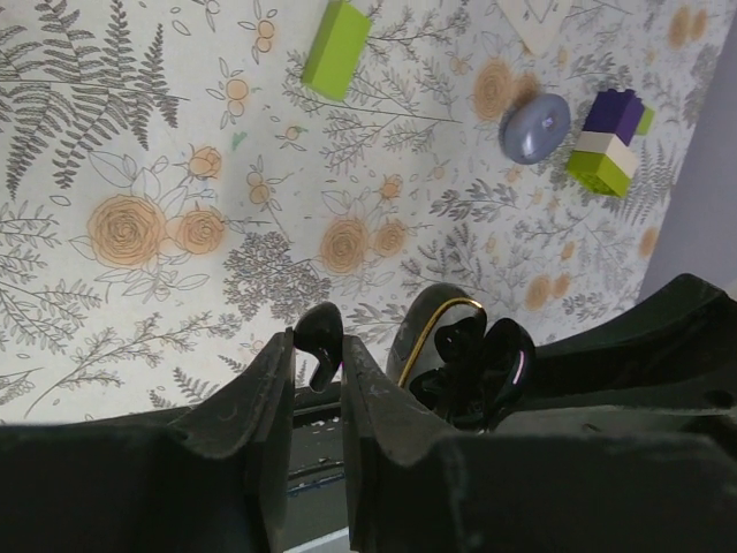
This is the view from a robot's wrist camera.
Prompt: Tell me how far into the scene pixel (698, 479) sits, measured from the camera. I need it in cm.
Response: 3.4 centimetres

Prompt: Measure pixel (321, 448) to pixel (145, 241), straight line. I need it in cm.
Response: 22.4 centimetres

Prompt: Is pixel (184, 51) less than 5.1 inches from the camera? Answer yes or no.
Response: No

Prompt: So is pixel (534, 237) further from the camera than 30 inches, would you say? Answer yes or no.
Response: No

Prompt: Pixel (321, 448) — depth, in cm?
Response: 39.6 centimetres

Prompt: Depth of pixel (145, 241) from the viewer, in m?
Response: 0.263 metres

